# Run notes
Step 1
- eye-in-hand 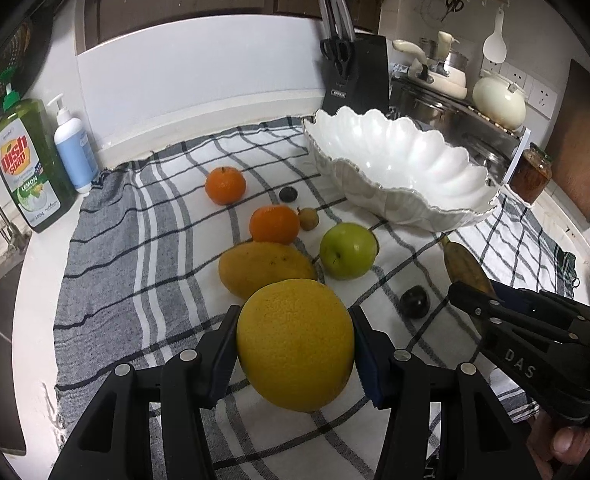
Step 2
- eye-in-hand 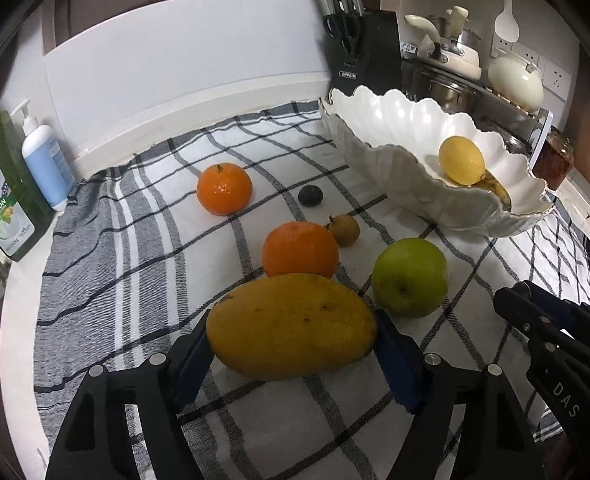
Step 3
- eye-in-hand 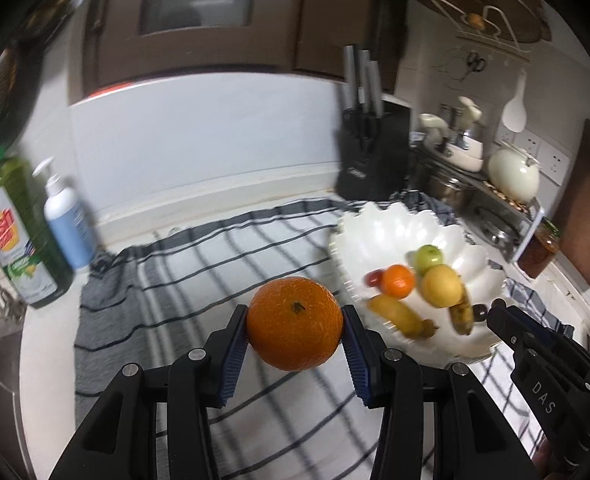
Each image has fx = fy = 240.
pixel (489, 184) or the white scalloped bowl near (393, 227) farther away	pixel (489, 184)
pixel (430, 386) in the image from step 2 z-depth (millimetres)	56
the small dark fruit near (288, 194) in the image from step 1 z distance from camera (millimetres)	272
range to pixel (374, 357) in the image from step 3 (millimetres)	73
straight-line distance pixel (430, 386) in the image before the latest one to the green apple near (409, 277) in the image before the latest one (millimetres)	64
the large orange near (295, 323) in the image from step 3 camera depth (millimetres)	92
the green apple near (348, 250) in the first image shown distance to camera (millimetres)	180
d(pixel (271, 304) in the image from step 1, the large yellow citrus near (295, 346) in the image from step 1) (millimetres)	20
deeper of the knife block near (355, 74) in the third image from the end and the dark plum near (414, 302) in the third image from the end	knife block
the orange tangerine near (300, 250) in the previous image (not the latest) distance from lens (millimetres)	123
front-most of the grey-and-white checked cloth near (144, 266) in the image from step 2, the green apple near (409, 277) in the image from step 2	green apple
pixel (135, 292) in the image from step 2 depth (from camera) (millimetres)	144
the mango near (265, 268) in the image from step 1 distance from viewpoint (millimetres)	170
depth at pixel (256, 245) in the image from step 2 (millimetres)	175
